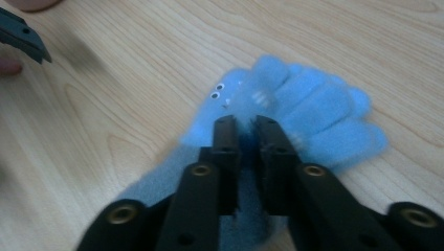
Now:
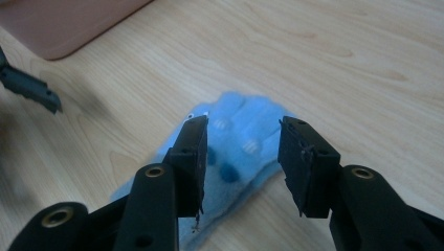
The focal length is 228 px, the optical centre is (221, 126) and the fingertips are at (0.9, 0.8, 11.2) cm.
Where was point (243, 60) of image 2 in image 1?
[284, 16]
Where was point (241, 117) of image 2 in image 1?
[288, 96]
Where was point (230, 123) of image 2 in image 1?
[275, 102]
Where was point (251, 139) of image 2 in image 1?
[298, 132]
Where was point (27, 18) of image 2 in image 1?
out of view
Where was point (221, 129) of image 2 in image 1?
[264, 106]
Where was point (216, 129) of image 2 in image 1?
[256, 105]
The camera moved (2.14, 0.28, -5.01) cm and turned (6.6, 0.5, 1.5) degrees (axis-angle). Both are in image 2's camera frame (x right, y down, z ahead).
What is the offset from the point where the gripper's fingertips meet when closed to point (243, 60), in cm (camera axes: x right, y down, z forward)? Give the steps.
In image 1: (284, 16)
Lens distortion: small
Without the rotation = (284, 16) rotated by (-6.6, -0.5, -1.5) degrees = (277, 46)
Shift in x = 277 - 243 = 34 px
Pixels from centre = 277 - 221 = 56 px
Depth = (focal length · move right - pixels from centre · move ahead) / shift = (228 · 2.14 - 56 · (-5.01)) / 34 = (487.92 - (-280.56)) / 34 = 768.48 / 34 = 22.6 cm
Right of the camera = (x - centre x) · depth / focal length = (243 - 221) · 22.6 / 228 = 2.2 cm
Down from the camera = (y - centre y) · depth / focal length = (60 - 126) · 22.6 / 228 = -6.5 cm
Offset = (right, down, depth) - fingertips = (2.2, -6.5, 22.6) - (0.9, 0.8, 11.2) = (1.3, -7.3, 11.4) cm
Would the fingertips close on that exact spot? no
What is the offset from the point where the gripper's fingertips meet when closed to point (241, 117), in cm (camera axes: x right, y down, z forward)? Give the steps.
In image 1: (288, 96)
Lens distortion: small
Without the rotation = (288, 96) rotated by (-6.6, -0.5, -1.5) degrees = (285, 121)
Shift in x = 285 - 241 = 44 px
Pixels from centre = 285 - 221 = 64 px
Depth = (focal length · move right - pixels from centre · move ahead) / shift = (228 · 2.14 - 64 · (-5.01)) / 44 = (487.92 - (-320.64)) / 44 = 808.56 / 44 = 18.4 cm
Right of the camera = (x - centre x) · depth / focal length = (241 - 221) · 18.4 / 228 = 1.6 cm
Down from the camera = (y - centre y) · depth / focal length = (117 - 126) · 18.4 / 228 = -0.7 cm
Offset = (right, down, depth) - fingertips = (1.6, -0.7, 18.4) - (0.9, 0.8, 11.2) = (0.7, -1.5, 7.2) cm
Would the fingertips close on that exact spot? no
